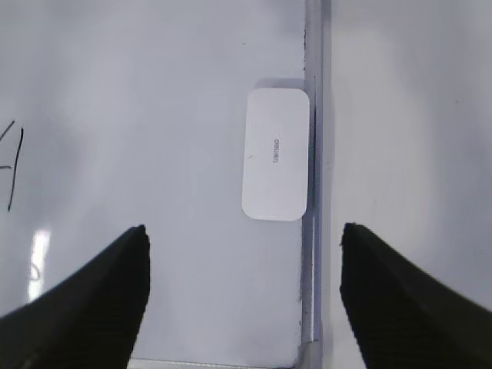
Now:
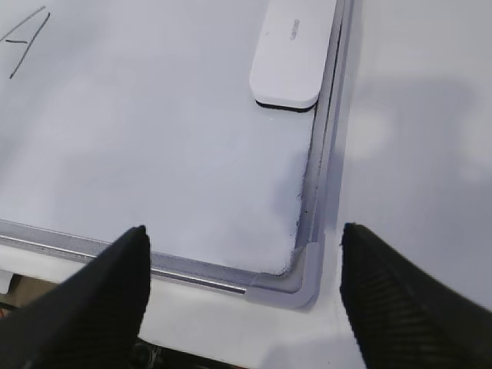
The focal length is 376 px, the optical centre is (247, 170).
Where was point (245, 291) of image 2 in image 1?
out of view
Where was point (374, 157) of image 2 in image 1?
hidden
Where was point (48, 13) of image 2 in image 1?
[21, 129]
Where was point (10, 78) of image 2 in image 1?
[8, 210]
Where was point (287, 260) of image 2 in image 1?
[296, 356]
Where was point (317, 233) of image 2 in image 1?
[317, 329]
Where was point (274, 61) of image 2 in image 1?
[261, 185]
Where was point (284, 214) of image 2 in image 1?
[289, 316]
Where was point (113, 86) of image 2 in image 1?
[114, 209]
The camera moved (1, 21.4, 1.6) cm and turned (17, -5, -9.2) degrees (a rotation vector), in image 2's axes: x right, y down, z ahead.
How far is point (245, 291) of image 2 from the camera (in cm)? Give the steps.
Match in image 1: out of view, so can't triangulate
Depth by eye ≈ 25.7 cm
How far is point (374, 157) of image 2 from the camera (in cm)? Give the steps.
Match in image 1: hidden, so can't triangulate
Depth by eye ≈ 31.2 cm
